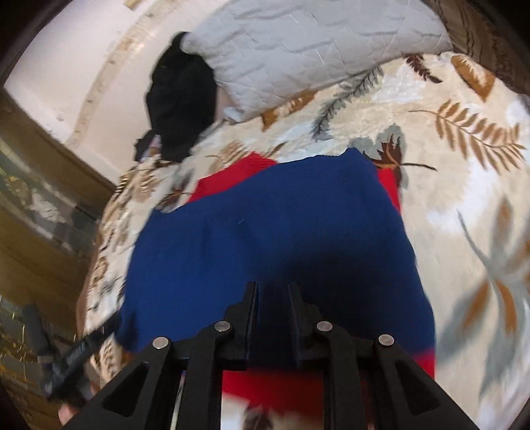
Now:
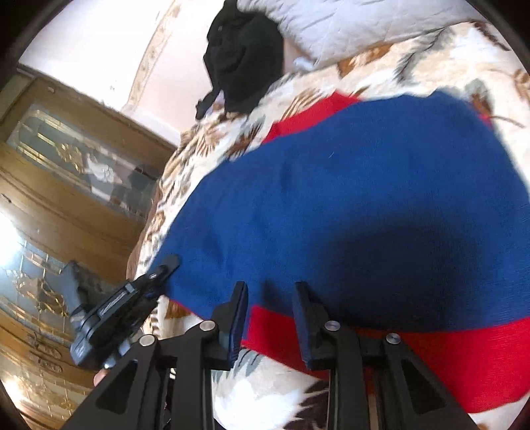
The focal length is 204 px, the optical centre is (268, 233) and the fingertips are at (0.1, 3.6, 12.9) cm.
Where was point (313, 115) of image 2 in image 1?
[232, 175]
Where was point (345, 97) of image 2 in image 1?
[262, 157]
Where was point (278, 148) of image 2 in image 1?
[202, 207]
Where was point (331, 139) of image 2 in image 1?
[247, 202]
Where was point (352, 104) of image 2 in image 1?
[266, 167]
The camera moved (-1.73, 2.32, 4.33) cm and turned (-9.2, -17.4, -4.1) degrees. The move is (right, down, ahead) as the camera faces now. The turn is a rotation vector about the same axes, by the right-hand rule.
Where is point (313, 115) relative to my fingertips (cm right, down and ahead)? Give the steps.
In image 1: (232, 175)
Lens distortion: too large to triangulate
Estimated depth ≈ 22.4 cm
Right of the camera ≈ 5.7 cm
Down from the camera ≈ -15.0 cm
From the fingertips = (right, down, depth) - fingertips = (5.7, -15.0, 22.4) - (0.1, 3.6, 12.9) = (5.6, -18.6, 9.5) cm
Is that point where the fingertips would close? no
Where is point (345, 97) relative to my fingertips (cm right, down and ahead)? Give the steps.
In image 1: (262, 157)
Lens distortion: too large to triangulate
Estimated depth ≈ 19.2 cm
Right of the camera ≈ 9.3 cm
Down from the camera ≈ -16.4 cm
From the fingertips = (right, down, depth) - fingertips = (9.3, -16.4, 19.2) - (0.1, 3.6, 12.9) = (9.2, -20.0, 6.3) cm
Is that point where the fingertips would close? no
